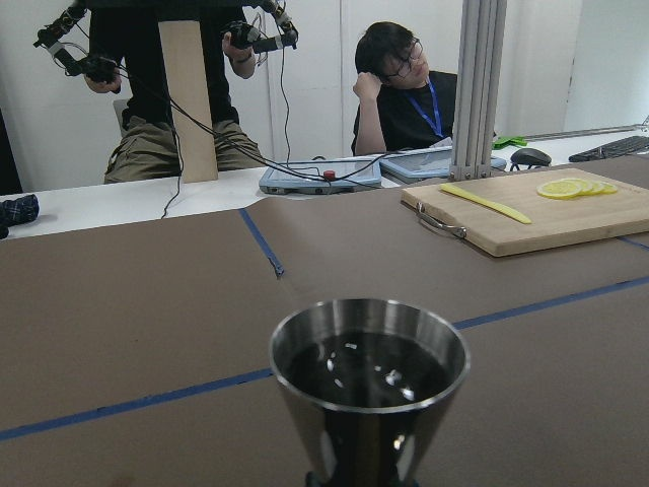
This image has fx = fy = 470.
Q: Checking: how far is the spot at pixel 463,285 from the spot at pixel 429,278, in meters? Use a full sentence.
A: The straight-line distance between the spot at pixel 463,285 and the spot at pixel 429,278 is 0.035 meters.
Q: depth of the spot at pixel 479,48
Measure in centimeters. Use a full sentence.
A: The distance from the camera to the spot at pixel 479,48 is 71.4 centimeters.
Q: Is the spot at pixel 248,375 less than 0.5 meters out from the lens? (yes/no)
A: Yes.
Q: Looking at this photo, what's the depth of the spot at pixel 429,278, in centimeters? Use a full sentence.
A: From where the picture was taken, the spot at pixel 429,278 is about 48.5 centimeters away.
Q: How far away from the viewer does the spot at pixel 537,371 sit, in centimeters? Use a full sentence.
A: The distance from the camera to the spot at pixel 537,371 is 34.3 centimeters.
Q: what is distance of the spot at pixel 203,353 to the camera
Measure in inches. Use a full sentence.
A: In camera coordinates, the spot at pixel 203,353 has a depth of 14.9 inches.
